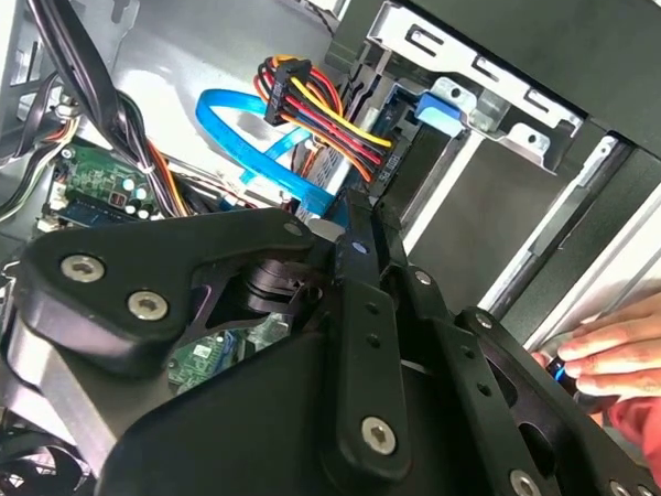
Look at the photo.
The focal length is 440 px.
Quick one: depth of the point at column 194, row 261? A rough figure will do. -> 8 centimetres
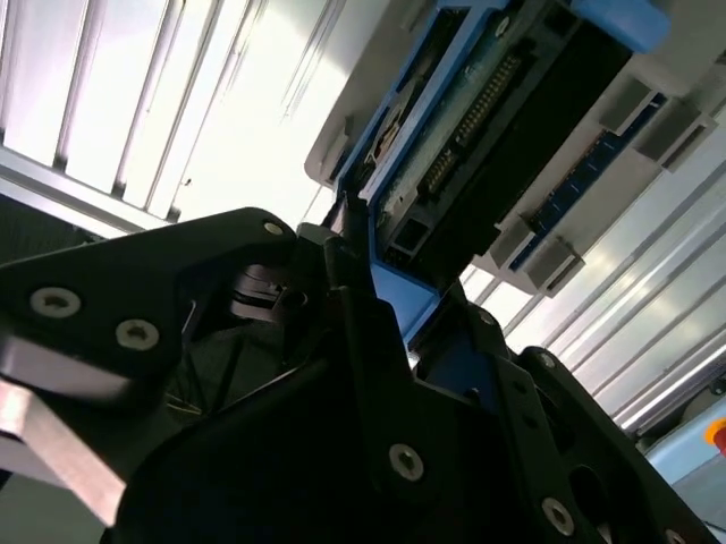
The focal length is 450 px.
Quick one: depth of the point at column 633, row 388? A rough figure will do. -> 42 centimetres
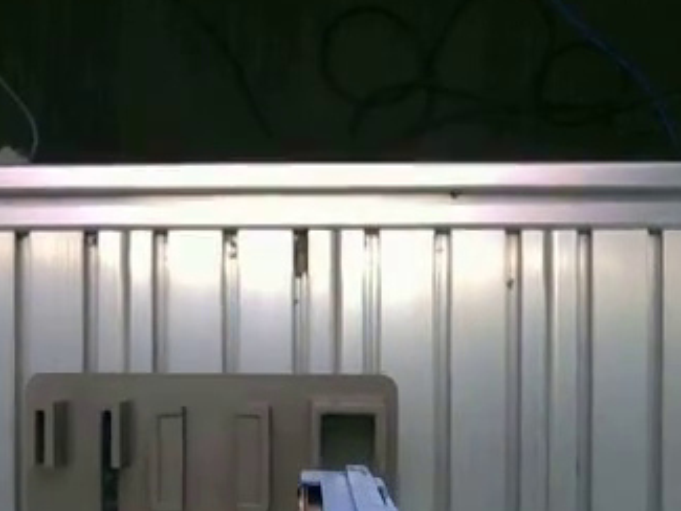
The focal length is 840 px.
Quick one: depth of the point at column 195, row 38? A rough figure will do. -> 134 centimetres
